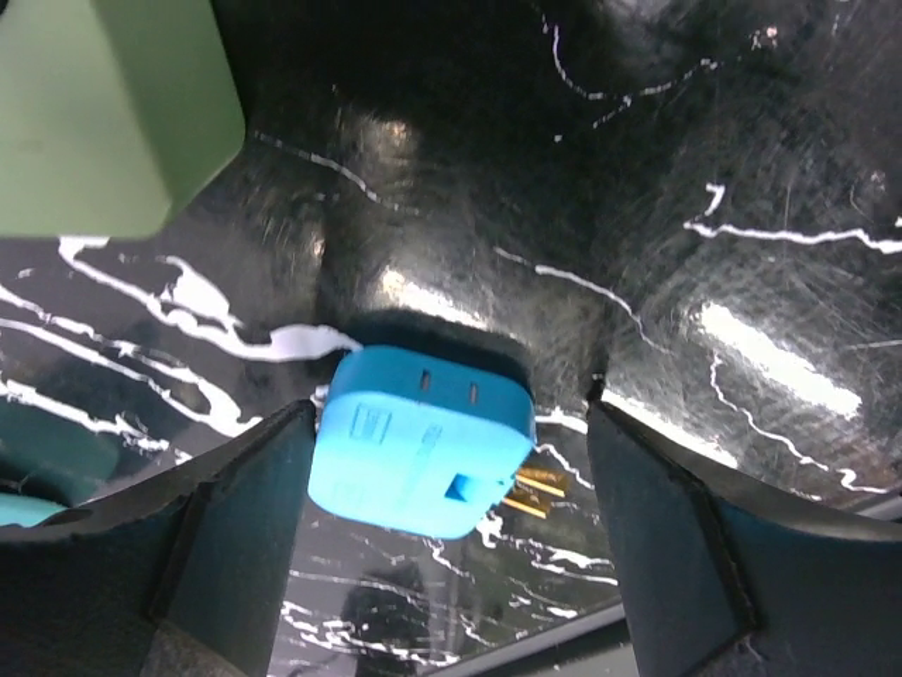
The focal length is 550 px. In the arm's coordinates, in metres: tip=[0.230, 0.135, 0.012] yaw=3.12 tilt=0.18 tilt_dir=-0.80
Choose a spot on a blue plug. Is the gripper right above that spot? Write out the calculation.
Blue plug: at (424, 440)
Going straight down, the gripper lands at: (449, 416)
Error right in the picture ≈ -0.005 m
Error up in the picture ≈ 0.001 m
Picture right, in the arm's axes = (cos(yaw), sin(yaw)) = (cos(3.12), sin(3.12)) = (-1.000, 0.022)
Picture up, in the arm's axes = (-sin(yaw), cos(yaw)) = (-0.022, -1.000)
Move = error right * picture right + error up * picture up = -0.005 * (-1.000, 0.022) + 0.001 * (-0.022, -1.000) = (0.005, -0.001) m
Goal = tip + move = (0.230, 0.135) + (0.005, -0.001) = (0.235, 0.134) m
Length of the move = sqrt(0.005^2 + (-0.001)^2) = 0.005 m
Lined up (within 0.02 m)? 0.005 < 0.02, so yes
